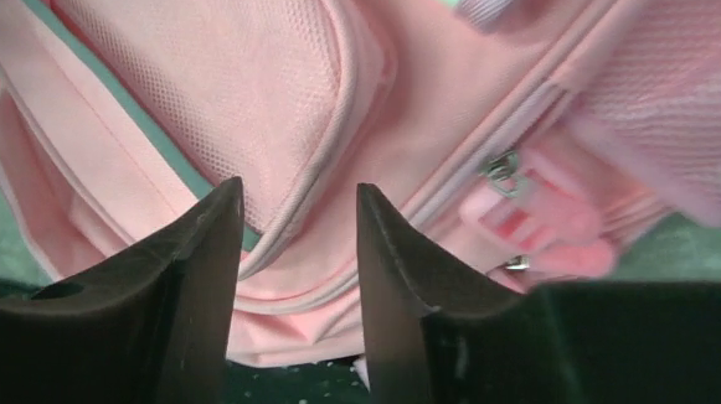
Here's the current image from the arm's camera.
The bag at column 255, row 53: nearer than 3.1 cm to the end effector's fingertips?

No.

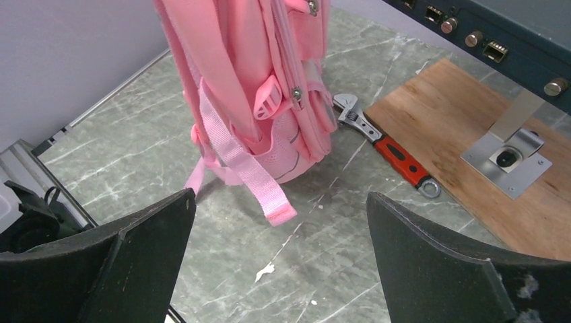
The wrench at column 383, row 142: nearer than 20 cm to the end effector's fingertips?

No.

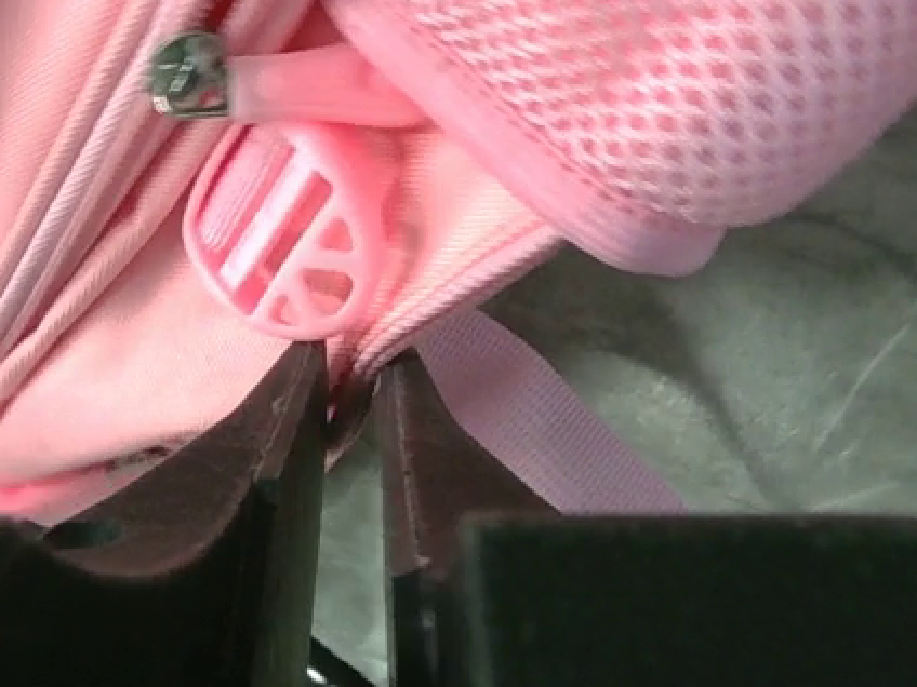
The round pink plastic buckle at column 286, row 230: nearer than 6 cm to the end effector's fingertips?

Yes.

